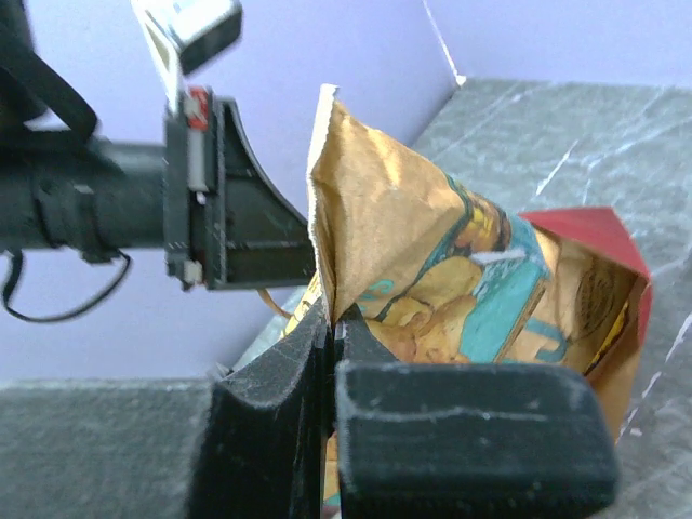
Tell me the distance from the viewpoint to the spot at (x=623, y=129). In centimetres, please.
58.2 cm
Tell me the distance from the viewpoint to the spot at (x=430, y=281). In centimetres, please.
15.6 cm
Tell me the distance from the viewpoint to the spot at (x=26, y=56). In centimetres, please.
17.6 cm
Tell me the distance from the viewpoint to the spot at (x=617, y=203). In centimetres, please.
52.5 cm
